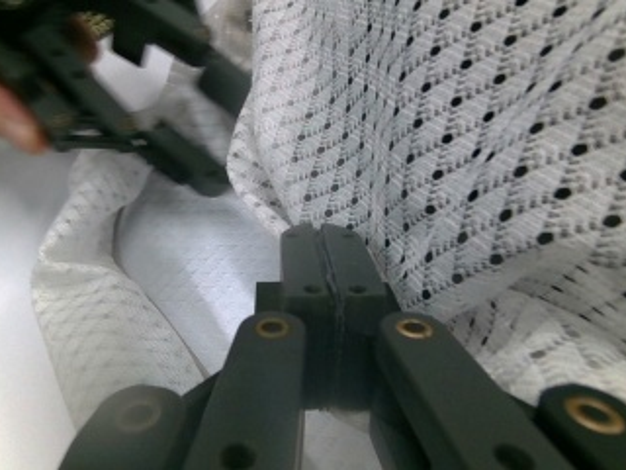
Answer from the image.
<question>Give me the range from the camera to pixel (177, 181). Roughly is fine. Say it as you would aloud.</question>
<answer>one hundred seventy-three millimetres</answer>
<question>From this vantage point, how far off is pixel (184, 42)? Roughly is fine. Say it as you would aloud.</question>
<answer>one hundred eighty-four millimetres</answer>
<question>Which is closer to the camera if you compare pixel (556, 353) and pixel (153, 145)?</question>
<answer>pixel (556, 353)</answer>
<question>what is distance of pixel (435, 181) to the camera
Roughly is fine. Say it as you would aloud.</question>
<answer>eighty-nine millimetres</answer>
